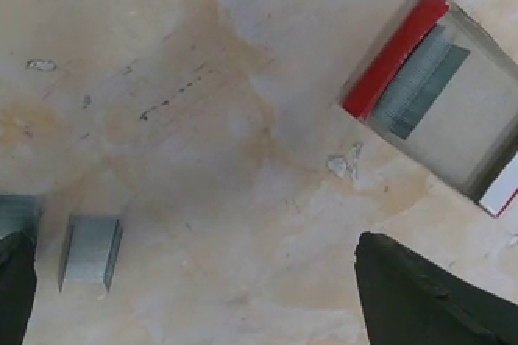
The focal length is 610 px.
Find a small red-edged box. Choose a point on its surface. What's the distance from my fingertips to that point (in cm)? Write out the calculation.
Where the fingertips would meet: pixel (198, 243), depth ≈ 14.9 cm
Small red-edged box: pixel (440, 92), depth ≈ 16.6 cm
Forward = object depth - fingertip depth = 16.6 - 14.9 = 1.7 cm
Right of the fingertips ≈ 6.5 cm
Down from the fingertips ≈ -3.8 cm
Total distance = √(forward² + right² + down²) = √(1.7² + 6.5² + (-3.8)²) = 7.7 cm
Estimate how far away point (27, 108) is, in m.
0.14
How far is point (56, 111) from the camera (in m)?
0.14
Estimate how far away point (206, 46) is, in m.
0.15
